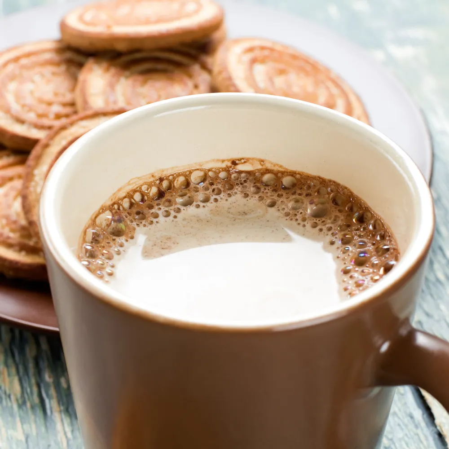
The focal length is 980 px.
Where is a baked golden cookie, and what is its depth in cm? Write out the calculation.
Location: (282, 76)
Opposite edges: (216, 55), (360, 101)
Span in the image = √((360 - 216)² + (101 - 55)²) = 151 px
True span ≈ 5.4 cm
Depth = focal length · true span / span in the image = 980 · 5.4 / 151 = 35.0 cm
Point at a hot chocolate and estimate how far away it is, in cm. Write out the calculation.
Location: (236, 244)
Opposite edges: (81, 241), (398, 248)
Span in the image = √((398 - 81)² + (248 - 241)²) = 317 px
True span ≈ 7.1 cm
Depth = focal length · true span / span in the image = 980 · 7.1 / 317 = 21.9 cm
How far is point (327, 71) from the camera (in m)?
0.360
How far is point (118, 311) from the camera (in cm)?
17.4
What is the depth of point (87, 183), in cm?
21.0
